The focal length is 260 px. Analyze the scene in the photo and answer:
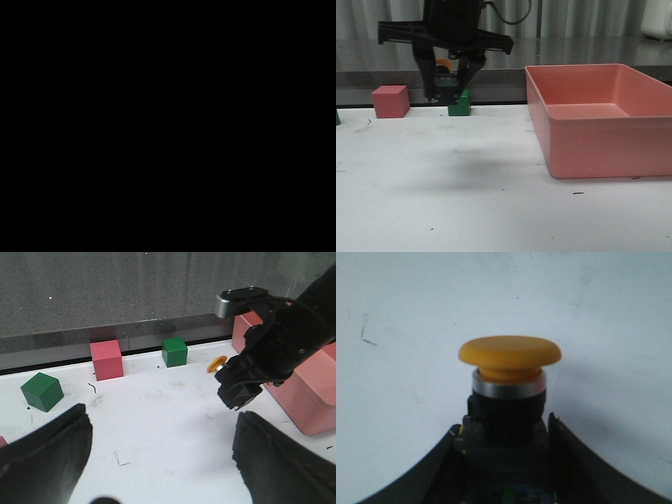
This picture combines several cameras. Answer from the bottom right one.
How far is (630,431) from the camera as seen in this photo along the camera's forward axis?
0.233 m

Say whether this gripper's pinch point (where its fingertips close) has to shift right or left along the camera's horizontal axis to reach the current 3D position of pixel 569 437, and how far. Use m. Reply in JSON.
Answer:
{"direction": "right", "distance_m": 0.022}

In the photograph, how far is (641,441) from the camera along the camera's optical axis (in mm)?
231

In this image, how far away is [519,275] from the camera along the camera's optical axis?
246mm

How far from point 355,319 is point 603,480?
28.3 cm

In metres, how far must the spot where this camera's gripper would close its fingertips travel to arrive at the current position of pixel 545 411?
0.133

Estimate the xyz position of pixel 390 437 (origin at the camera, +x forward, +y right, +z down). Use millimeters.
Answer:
(267, -114, 67)

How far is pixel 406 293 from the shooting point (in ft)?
0.862

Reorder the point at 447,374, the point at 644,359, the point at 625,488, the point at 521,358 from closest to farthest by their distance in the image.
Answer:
the point at 625,488, the point at 521,358, the point at 644,359, the point at 447,374

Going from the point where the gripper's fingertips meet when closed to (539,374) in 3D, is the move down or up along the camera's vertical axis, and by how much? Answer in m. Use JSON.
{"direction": "up", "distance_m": 0.031}

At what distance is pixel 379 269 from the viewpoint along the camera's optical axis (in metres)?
0.267

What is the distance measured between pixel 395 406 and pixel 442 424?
5.4 cm

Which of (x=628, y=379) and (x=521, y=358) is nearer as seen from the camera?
(x=521, y=358)

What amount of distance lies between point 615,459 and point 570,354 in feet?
0.336

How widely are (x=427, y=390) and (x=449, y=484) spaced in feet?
0.611

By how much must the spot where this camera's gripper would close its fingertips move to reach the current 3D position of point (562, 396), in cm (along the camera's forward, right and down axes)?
(12.5, 5.3, -0.9)

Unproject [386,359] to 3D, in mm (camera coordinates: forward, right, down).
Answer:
(266, -119, -13)

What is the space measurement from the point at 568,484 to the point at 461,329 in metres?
0.196

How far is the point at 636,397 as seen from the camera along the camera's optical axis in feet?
0.760

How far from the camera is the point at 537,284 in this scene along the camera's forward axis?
0.244m

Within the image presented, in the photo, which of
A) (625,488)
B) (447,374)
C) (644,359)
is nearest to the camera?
(625,488)

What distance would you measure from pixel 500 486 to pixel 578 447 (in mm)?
31

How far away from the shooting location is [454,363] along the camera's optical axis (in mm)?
256

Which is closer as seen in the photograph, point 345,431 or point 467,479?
point 467,479

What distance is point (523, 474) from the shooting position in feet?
0.302

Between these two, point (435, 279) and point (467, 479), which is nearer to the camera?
point (467, 479)

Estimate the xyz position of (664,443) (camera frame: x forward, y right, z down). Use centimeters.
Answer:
(22.9, 14.2, 6.2)
